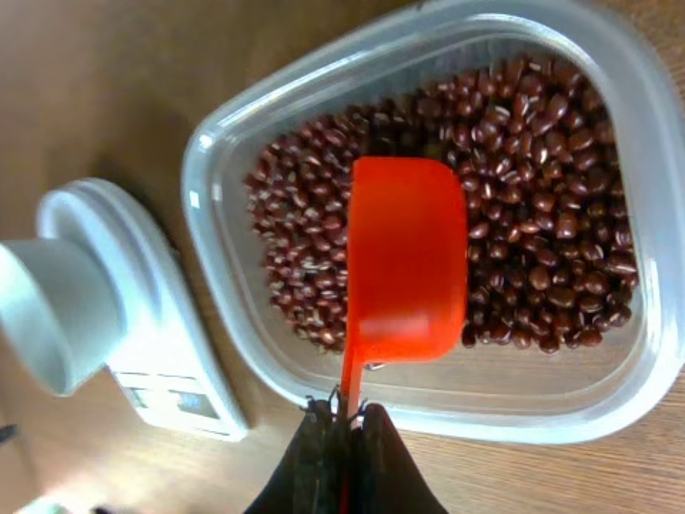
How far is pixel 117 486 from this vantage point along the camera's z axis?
24.99 inches

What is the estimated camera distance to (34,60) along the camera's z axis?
38.0 cm

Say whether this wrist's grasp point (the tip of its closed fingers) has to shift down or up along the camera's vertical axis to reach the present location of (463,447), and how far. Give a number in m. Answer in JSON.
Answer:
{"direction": "down", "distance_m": 0.065}

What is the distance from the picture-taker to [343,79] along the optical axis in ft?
0.431

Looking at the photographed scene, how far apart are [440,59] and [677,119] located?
57 mm

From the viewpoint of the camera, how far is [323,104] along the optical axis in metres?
0.154

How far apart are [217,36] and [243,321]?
158 mm

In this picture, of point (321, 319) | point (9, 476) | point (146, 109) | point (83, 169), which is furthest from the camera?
point (9, 476)

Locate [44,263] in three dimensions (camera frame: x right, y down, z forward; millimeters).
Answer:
(-194, 4, 307)

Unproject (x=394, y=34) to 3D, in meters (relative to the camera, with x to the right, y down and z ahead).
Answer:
(0.013, -0.054, 0.113)

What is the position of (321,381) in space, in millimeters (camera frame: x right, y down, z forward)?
(-8, 50, 184)

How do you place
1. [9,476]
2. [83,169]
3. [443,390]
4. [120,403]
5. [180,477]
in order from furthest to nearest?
[9,476]
[120,403]
[180,477]
[83,169]
[443,390]

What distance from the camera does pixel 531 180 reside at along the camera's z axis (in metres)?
0.137

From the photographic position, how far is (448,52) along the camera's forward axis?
0.378 feet

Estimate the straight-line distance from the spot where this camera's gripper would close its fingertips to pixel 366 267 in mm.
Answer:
34

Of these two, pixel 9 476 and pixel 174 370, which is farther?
pixel 9 476

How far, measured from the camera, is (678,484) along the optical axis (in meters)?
0.178

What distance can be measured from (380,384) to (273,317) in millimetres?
57

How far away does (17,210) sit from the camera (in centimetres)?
51.6

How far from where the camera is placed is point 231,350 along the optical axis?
1.127ft

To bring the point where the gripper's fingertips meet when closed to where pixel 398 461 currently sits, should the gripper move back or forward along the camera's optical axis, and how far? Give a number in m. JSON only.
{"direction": "back", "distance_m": 0.027}

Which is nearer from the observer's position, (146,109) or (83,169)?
(146,109)

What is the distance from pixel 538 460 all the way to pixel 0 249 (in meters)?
0.349

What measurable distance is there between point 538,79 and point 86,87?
13.31 inches

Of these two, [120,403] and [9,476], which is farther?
[9,476]

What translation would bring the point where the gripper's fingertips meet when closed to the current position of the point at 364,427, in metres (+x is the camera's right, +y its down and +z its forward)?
(0.001, -0.005, -0.015)

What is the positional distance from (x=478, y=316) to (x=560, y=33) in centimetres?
9.2
